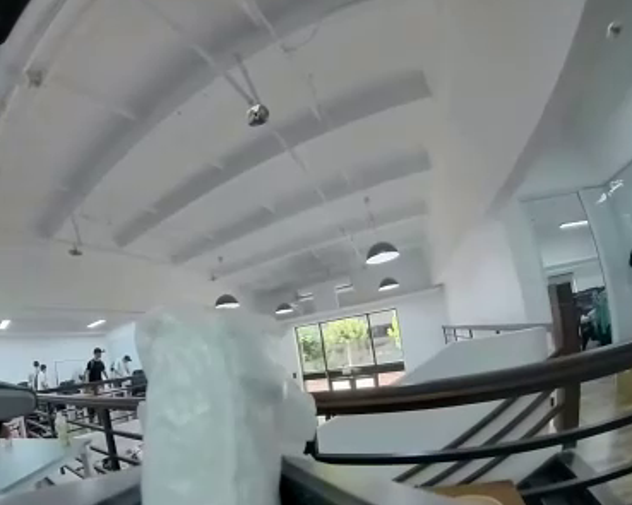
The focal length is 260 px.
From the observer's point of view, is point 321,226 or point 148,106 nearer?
point 148,106

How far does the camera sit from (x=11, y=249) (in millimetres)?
2489

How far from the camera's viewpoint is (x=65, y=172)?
7.576 ft

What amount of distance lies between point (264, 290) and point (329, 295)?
1.75m

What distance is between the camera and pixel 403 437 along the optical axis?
1681mm

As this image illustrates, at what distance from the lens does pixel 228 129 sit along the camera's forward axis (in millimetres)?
3023

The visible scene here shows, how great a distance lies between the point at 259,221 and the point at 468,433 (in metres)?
4.51

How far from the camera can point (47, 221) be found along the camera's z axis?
9.054 feet

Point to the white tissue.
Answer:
(206, 444)

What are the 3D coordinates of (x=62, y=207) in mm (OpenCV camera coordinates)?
(-3435, -898, 2655)

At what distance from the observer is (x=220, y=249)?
5.34 m

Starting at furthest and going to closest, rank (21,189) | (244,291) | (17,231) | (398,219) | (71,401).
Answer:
1. (244,291)
2. (398,219)
3. (17,231)
4. (21,189)
5. (71,401)

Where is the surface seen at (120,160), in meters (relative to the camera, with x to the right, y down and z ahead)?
(-2.043, -1.168, 2.399)

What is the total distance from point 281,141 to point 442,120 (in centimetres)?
203.7

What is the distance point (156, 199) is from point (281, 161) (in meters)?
2.02

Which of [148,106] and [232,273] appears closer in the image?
[148,106]

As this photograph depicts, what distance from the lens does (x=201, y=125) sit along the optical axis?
2.80m

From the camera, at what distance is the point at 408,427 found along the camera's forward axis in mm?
1699
